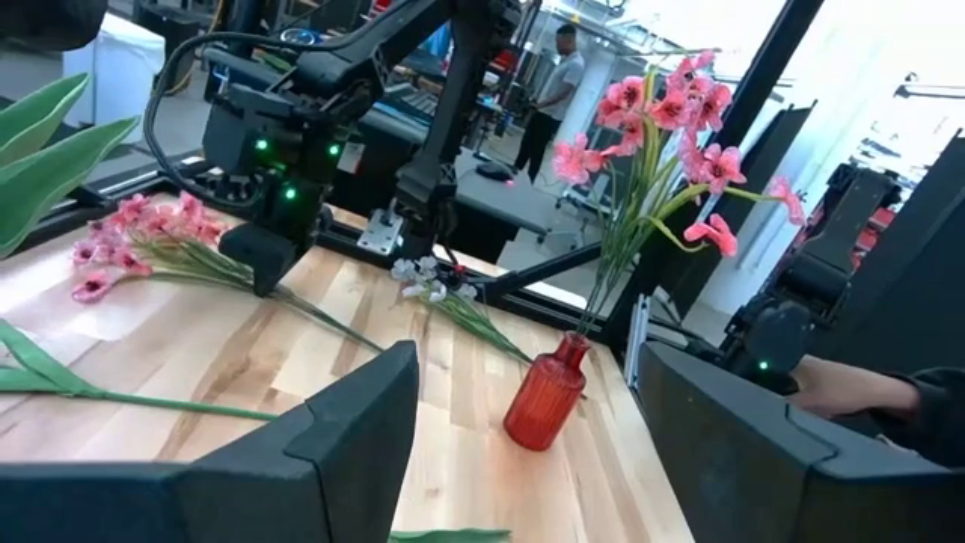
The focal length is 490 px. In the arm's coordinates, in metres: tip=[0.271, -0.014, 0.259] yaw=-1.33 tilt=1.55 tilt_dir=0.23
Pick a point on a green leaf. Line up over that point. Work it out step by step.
Green leaf: at (32, 118)
Where the gripper would land: below the picture
Error right in the picture ≈ -0.170 m
Error up in the picture ≈ 0.078 m
Picture right, in the arm's axes = (cos(yaw), sin(yaw)) = (cos(-1.33), sin(-1.33)) = (0.238, -0.971)
Picture up, in the arm's axes = (-sin(yaw), cos(yaw)) = (0.971, 0.238)
Move = error right * picture right + error up * picture up = -0.170 * (0.238, -0.971) + 0.078 * (0.971, 0.238) = (0.035, 0.184) m
New position = tip + move = (0.271, -0.014) + (0.035, 0.184) = (0.306, 0.170) m
Length of the move = sqrt(0.035^2 + 0.184^2) = 0.187 m
Lined up before moving (within 0.02 m)? 0.187 >= 0.02, so no
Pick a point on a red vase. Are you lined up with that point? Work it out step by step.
Red vase: at (545, 401)
Where the gripper would land: below the picture
Error right in the picture ≈ 0.136 m
Error up in the picture ≈ 0.318 m
Picture right, in the arm's axes = (cos(yaw), sin(yaw)) = (cos(-1.33), sin(-1.33)) = (0.238, -0.971)
Picture up, in the arm's axes = (-sin(yaw), cos(yaw)) = (0.971, 0.238)
Move = error right * picture right + error up * picture up = 0.136 * (0.238, -0.971) + 0.318 * (0.971, 0.238) = (0.341, -0.056) m
New position = tip + move = (0.271, -0.014) + (0.341, -0.056) = (0.612, -0.070) m
Length of the move = sqrt(0.341^2 + (-0.056)^2) = 0.346 m
Lined up (within 0.02 m)? 0.346 >= 0.02, so no
